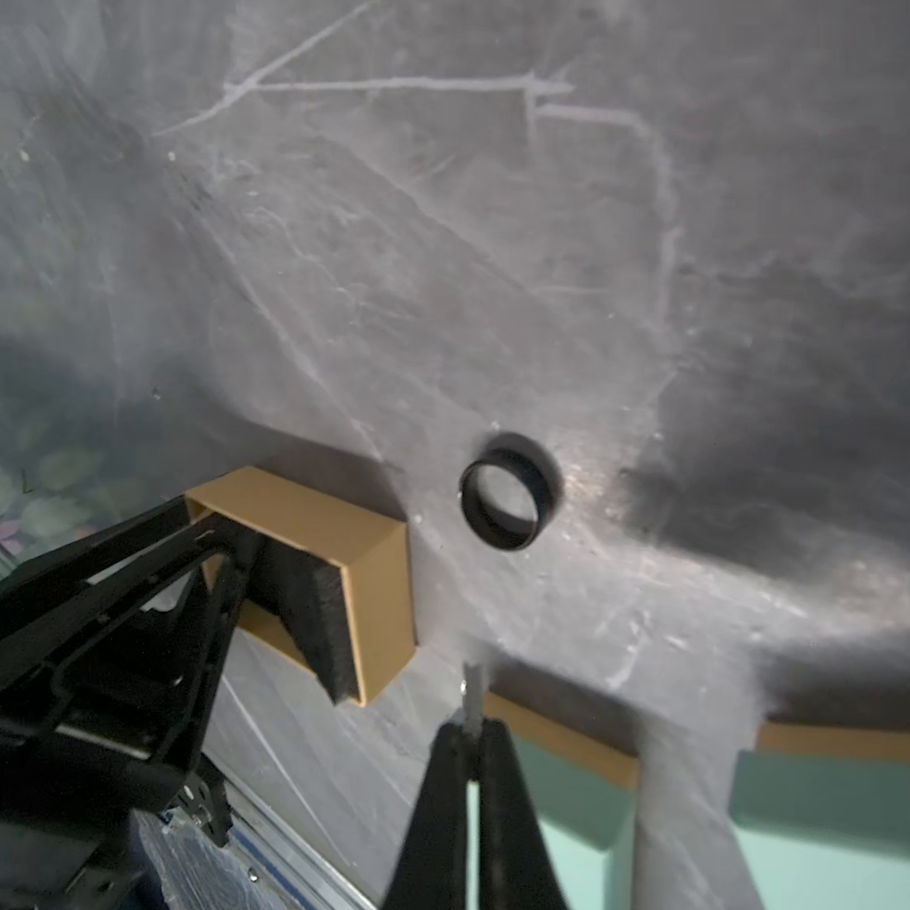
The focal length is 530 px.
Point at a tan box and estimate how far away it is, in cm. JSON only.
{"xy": [338, 532], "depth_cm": 15.7}
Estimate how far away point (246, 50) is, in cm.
13.2
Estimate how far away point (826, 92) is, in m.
0.075
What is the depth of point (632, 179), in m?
0.093
